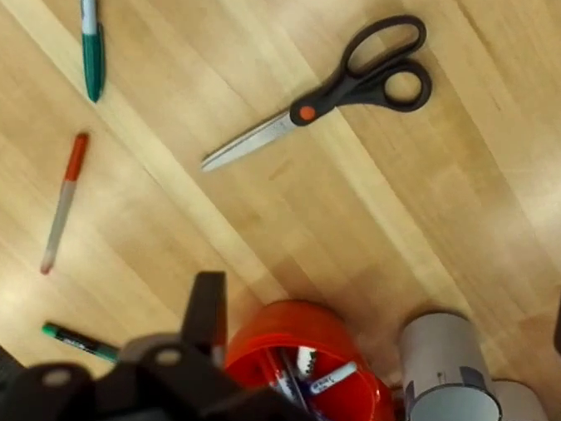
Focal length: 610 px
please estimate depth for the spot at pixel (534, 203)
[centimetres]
48.7
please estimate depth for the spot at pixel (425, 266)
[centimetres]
52.5
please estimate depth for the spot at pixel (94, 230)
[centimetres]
53.3
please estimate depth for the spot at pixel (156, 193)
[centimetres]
51.0
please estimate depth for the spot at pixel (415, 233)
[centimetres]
50.9
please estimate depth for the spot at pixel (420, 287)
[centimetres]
53.6
